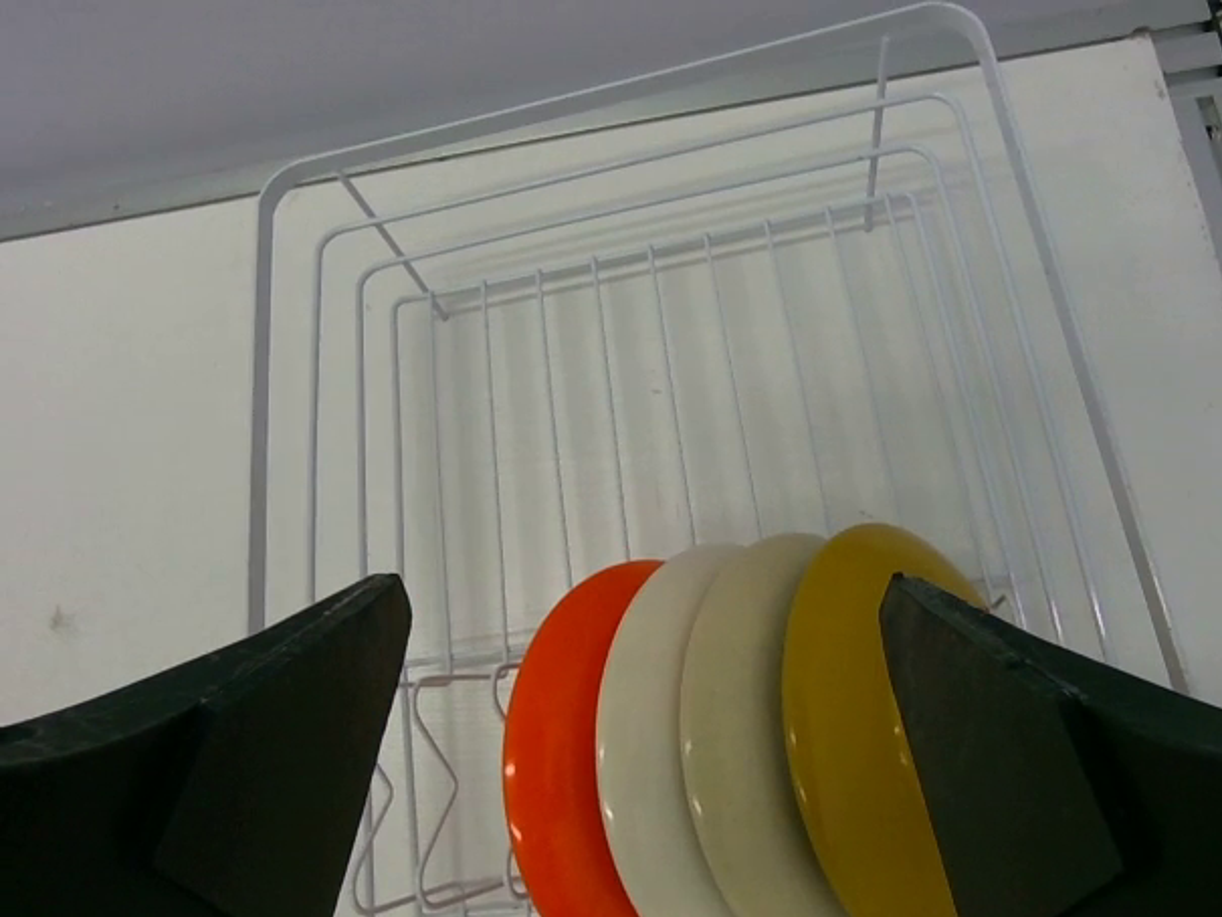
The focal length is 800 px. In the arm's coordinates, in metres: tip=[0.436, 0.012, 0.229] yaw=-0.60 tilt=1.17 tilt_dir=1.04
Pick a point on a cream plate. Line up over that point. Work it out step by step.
Cream plate: at (675, 897)
Where the gripper would land: (704, 649)
Gap right in the image ≈ -0.010 m
Gap up in the image ≈ -0.071 m
Image right, in the arm's axes = (cos(yaw), sin(yaw)) = (cos(-0.60), sin(-0.60)) = (0.825, -0.565)
Image up, in the arm's axes = (-sin(yaw), cos(yaw)) = (0.565, 0.825)
Move = gap right × image right + gap up × image up = -0.010 × (0.825, -0.565) + (-0.071) × (0.565, 0.825) = (-0.048, -0.053) m
Target = tip + move = (0.436, 0.012) + (-0.048, -0.053) = (0.388, -0.041) m
Length of the move = √((-0.048)² + (-0.053)²) = 0.072 m
Lined up already (within 0.02 m)? 0.072 ≥ 0.02, so no
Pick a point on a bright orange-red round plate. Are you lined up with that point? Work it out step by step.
Bright orange-red round plate: at (550, 736)
Where the gripper would land: (704, 649)
Gap right in the image ≈ -0.048 m
Gap up in the image ≈ -0.026 m
Image right, in the arm's axes = (cos(yaw), sin(yaw)) = (cos(-0.60), sin(-0.60)) = (0.825, -0.565)
Image up, in the arm's axes = (-sin(yaw), cos(yaw)) = (0.565, 0.825)
Move = gap right × image right + gap up × image up = -0.048 × (0.825, -0.565) + (-0.026) × (0.565, 0.825) = (-0.054, 0.006) m
Target = tip + move = (0.436, 0.012) + (-0.054, 0.006) = (0.382, 0.018) m
Length of the move = √((-0.054)² + 0.006²) = 0.054 m
Lined up (within 0.02 m)? 0.054 ≥ 0.02, so no
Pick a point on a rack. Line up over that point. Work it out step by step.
Rack: at (748, 324)
Where the gripper would land: (704, 649)
Gap right in the image ≈ 0.014 m
Gap up in the image ≈ 0.176 m
Image right, in the arm's axes = (cos(yaw), sin(yaw)) = (cos(-0.60), sin(-0.60)) = (0.825, -0.565)
Image up, in the arm's axes = (-sin(yaw), cos(yaw)) = (0.565, 0.825)
Move = gap right × image right + gap up × image up = 0.014 × (0.825, -0.565) + 0.176 × (0.565, 0.825) = (0.111, 0.137) m
Target = tip + move = (0.436, 0.012) + (0.111, 0.137) = (0.547, 0.149) m
Length of the move = √(0.111² + 0.137²) = 0.176 m
Lined up already (within 0.02 m)? 0.176 ≥ 0.02, so no
